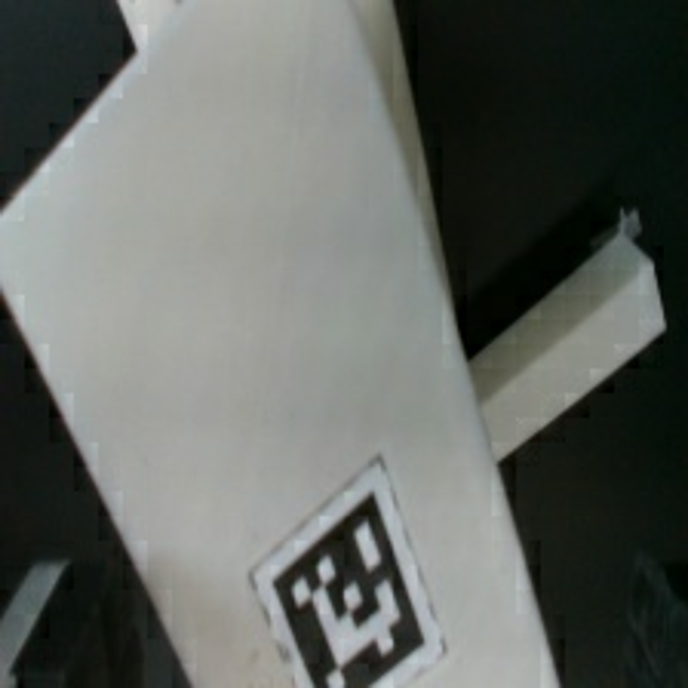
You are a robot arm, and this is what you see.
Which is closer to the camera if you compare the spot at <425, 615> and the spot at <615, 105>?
the spot at <425, 615>
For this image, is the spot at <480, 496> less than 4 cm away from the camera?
no
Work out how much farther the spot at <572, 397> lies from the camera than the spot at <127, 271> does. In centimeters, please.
16.1 cm
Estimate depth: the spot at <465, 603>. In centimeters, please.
8.3 cm
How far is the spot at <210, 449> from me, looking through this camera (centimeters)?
7.7 cm
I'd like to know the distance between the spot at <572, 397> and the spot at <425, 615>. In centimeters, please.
17.6 cm
